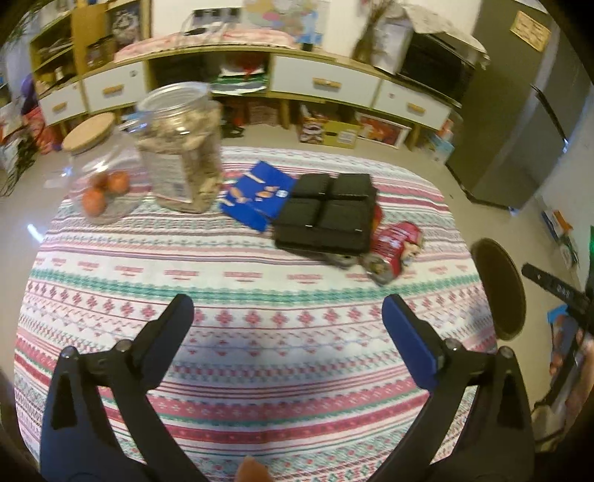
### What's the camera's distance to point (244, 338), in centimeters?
Approx. 20.3 cm.

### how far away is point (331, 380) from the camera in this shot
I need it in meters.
Approx. 0.189 m.

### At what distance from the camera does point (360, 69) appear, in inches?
Approx. 29.3 in.

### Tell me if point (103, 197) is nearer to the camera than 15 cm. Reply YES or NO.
NO.

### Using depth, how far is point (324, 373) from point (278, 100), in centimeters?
Approx. 104.0 cm.

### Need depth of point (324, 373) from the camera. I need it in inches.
Approx. 7.6 in.

